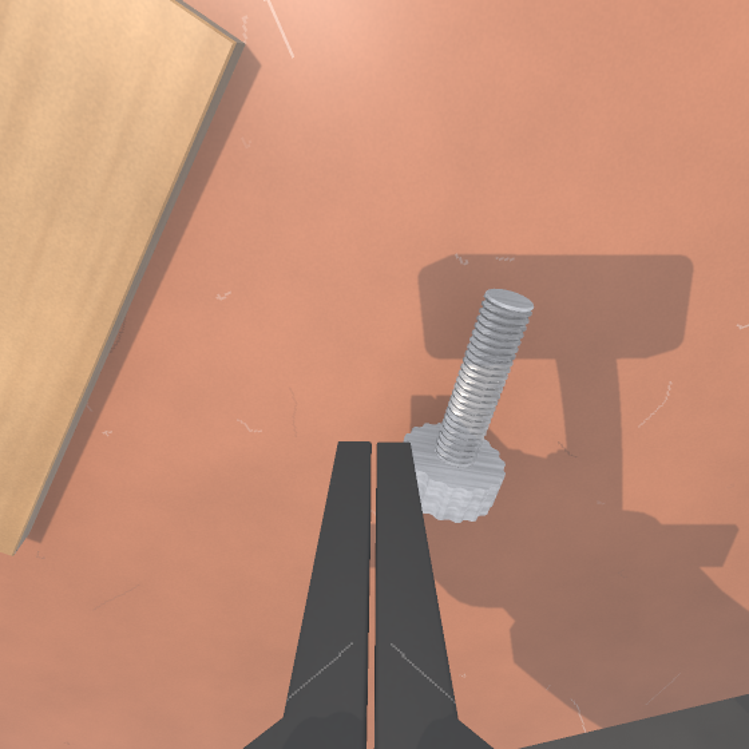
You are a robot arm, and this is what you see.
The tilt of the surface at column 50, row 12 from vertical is 90°.
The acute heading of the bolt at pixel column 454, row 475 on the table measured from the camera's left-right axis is 78°.
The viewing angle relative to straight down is 30°.
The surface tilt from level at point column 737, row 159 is 0°.
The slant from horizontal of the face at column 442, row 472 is 90°.
